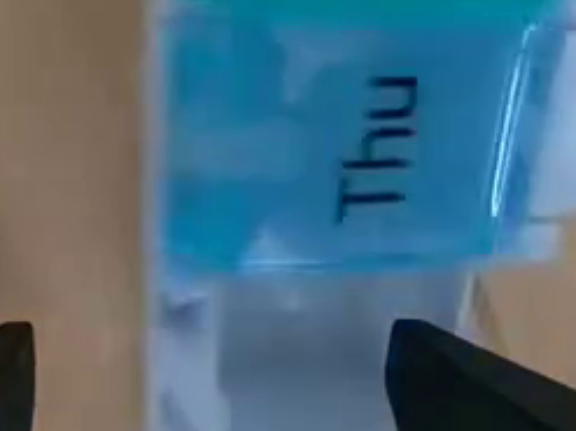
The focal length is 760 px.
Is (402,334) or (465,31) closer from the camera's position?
(465,31)

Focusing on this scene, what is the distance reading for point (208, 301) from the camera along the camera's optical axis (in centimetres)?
9.8

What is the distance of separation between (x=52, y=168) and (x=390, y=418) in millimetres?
61

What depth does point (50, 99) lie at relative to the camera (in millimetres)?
99

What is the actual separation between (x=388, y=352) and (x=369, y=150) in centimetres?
3.4

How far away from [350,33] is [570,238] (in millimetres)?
68

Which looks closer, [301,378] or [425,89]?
[425,89]

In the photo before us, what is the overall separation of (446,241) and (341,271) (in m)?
0.013

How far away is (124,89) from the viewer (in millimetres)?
101

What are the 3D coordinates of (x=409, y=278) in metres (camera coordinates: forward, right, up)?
(0.104, 0.015, -0.008)

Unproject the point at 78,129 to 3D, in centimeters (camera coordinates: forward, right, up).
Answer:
(10.1, -2.9, 1.2)

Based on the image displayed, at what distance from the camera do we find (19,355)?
89 mm

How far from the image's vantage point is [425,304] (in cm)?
10.8

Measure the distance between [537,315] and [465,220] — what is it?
0.048m

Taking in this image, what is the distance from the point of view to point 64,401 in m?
0.117

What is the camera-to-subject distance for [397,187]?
0.302 feet

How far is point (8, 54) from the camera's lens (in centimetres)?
9.5

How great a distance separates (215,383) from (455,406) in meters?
0.032

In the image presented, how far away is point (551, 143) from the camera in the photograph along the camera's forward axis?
0.096 meters

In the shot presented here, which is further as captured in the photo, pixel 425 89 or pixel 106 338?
pixel 106 338

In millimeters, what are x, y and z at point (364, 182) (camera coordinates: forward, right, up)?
(91, 8, 4)
